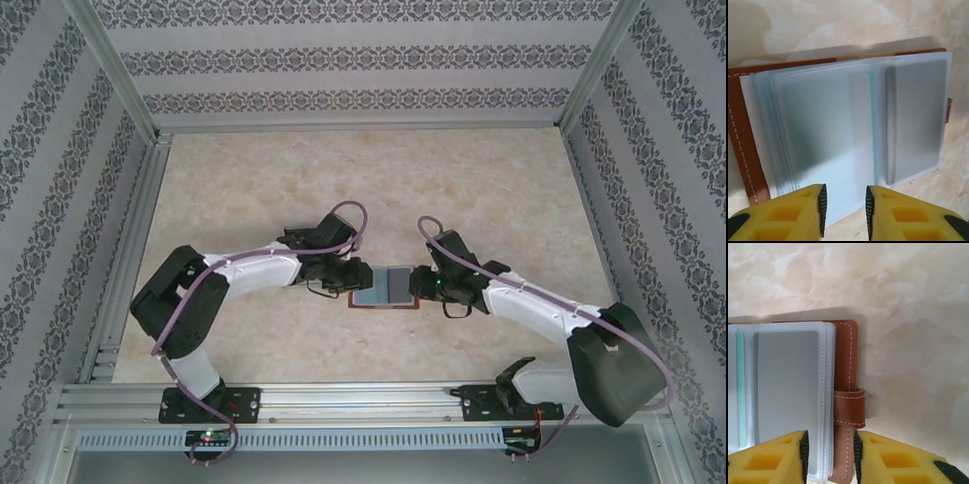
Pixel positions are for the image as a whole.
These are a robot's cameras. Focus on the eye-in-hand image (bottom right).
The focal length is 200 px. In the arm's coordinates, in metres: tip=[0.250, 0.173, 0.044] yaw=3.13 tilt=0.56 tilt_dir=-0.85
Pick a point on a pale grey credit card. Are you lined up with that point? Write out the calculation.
Pale grey credit card: pixel (787, 393)
Where the gripper would land: (846, 425)
Gap right in the picture ~ -0.036 m
Gap up in the picture ~ 0.017 m
Picture right, in the arm's axes = (cos(yaw), sin(yaw)) = (cos(3.13), sin(3.13)) = (-1.000, 0.012)
Picture up, in the arm's axes = (-sin(yaw), cos(yaw)) = (-0.012, -1.000)
Move = gap right * picture right + gap up * picture up = -0.036 * (-1.000, 0.012) + 0.017 * (-0.012, -1.000) = (0.036, -0.017) m
Target = tip + move = (0.250, 0.173) + (0.036, -0.017) = (0.286, 0.156) m
Length of the move = sqrt(0.036**2 + (-0.017)**2) = 0.040 m
Lined up (within 0.02 m)? 0.040 >= 0.02, so no
